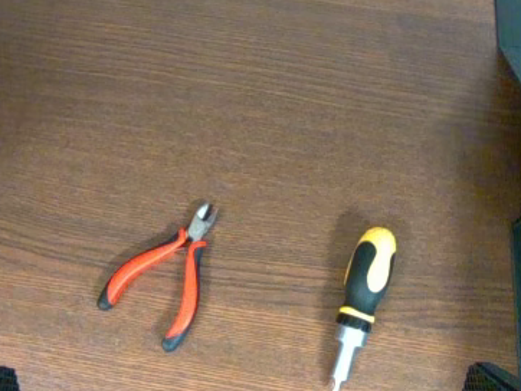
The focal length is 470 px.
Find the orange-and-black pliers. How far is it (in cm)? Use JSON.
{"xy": [190, 233], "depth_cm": 34.7}
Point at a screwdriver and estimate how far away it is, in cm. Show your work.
Pixel: (369, 269)
Opposite edges: (332, 380), (383, 228)
Apparent size = sqrt((383 - 332)**2 + (380 - 228)**2) = 160 px
Actual size ~ 11.2 cm
Distance = focal length * actual size / apparent size = 470 * 11.2 / 160 = 32.9 cm
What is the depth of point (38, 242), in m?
0.354
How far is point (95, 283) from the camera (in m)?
0.346
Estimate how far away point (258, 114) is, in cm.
38.7
